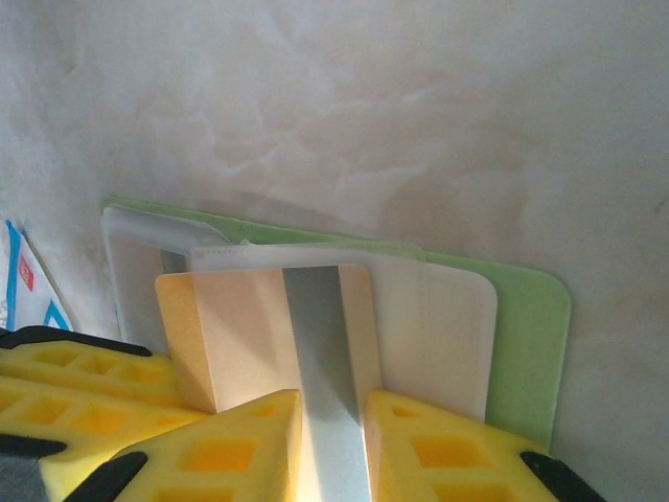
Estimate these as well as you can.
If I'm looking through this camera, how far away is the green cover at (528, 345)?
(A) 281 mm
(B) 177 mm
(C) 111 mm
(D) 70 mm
(D)
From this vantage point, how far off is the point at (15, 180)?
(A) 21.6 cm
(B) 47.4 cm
(A)
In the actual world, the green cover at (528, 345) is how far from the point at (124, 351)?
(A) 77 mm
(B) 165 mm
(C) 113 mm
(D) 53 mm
(C)
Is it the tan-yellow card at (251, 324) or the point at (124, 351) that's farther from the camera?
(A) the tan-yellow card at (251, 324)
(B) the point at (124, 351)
(B)
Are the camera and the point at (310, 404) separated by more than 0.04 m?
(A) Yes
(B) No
(A)
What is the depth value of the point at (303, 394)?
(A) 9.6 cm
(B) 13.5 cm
(A)
